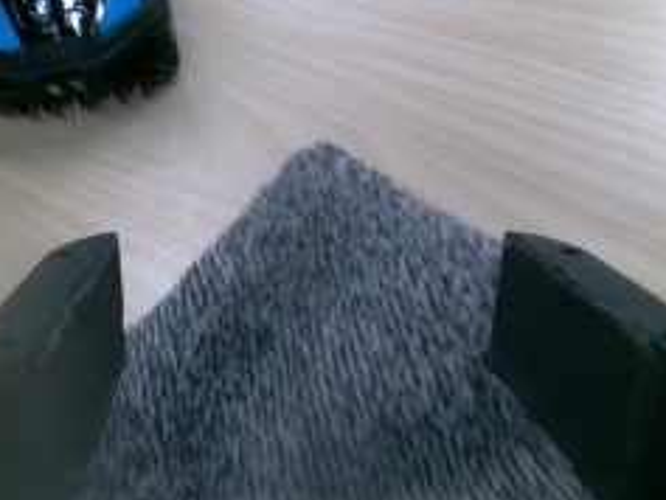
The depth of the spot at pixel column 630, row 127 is 0.185 metres.
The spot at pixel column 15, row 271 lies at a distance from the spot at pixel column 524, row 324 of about 0.132 metres.
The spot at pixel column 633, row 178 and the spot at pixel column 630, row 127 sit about 0.018 metres from each other.
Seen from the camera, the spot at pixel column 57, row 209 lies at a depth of 0.167 metres.
